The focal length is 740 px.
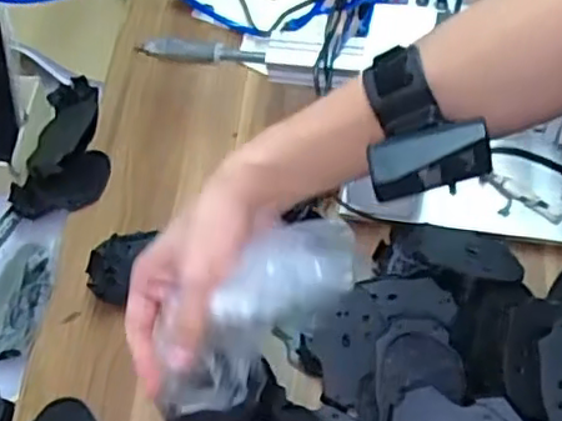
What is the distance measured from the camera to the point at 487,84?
0.43m

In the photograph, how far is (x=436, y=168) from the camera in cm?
41.9

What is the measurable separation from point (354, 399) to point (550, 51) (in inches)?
14.37

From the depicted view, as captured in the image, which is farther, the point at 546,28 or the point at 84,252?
the point at 84,252

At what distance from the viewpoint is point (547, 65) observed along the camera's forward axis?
419 millimetres

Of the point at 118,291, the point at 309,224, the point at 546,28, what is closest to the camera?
the point at 546,28

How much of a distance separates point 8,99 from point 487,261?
554 mm

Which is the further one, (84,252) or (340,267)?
(84,252)

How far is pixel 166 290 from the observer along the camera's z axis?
1.607 feet

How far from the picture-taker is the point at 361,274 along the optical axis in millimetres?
730

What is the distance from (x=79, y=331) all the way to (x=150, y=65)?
0.34 metres

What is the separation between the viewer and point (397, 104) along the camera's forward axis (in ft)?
1.45

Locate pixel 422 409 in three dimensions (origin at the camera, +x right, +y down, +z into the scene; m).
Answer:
(0.120, 0.168, 0.608)

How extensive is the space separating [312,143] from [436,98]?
0.254ft

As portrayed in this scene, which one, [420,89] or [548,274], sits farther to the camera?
[548,274]

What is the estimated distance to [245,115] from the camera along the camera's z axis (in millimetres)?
809

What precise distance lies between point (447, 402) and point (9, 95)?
1.920 ft

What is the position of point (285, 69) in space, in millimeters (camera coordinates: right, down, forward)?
(5, -144, 782)

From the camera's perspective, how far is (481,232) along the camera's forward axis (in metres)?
0.73

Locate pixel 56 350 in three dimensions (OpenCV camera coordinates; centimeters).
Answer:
(-22.6, 14.1, 73.6)

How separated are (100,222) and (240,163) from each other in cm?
36.5

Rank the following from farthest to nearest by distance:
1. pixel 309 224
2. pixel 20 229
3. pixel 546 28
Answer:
1. pixel 20 229
2. pixel 309 224
3. pixel 546 28

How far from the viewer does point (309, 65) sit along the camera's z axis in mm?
775
